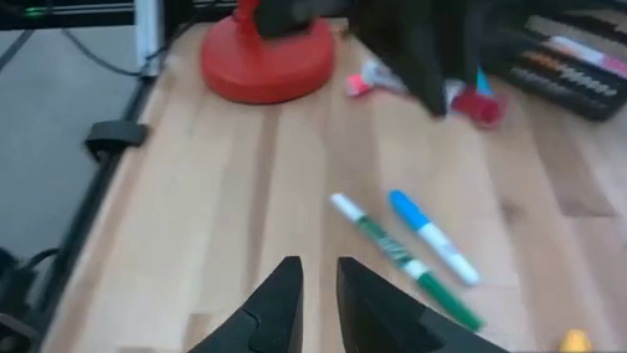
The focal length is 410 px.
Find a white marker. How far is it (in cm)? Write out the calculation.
Position in the image: (405, 206)
Endpoints: (390, 193), (479, 282)
Size in the image = √((479 − 390)² + (282 − 193)²) = 126 px
Real size ≈ 8.7 cm
Distance = focal length × real size ÷ size in the image = 410 × 8.7 ÷ 126 = 28.3 cm
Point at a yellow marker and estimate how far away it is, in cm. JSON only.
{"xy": [575, 343], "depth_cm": 23.4}
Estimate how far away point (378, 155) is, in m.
0.35
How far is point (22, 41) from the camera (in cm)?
216.7
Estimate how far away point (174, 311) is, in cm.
27.5
